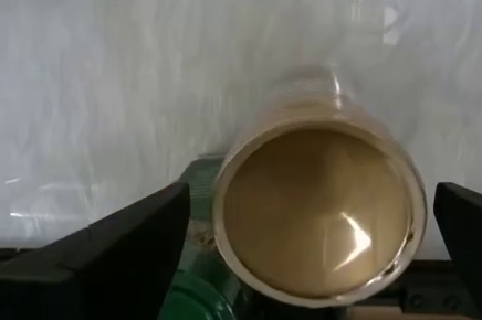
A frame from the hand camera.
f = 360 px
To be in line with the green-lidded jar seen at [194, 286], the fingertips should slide 3.8cm left.
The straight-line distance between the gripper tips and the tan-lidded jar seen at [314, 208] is 0.6cm.
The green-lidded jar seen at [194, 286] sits 11.4cm from the camera.
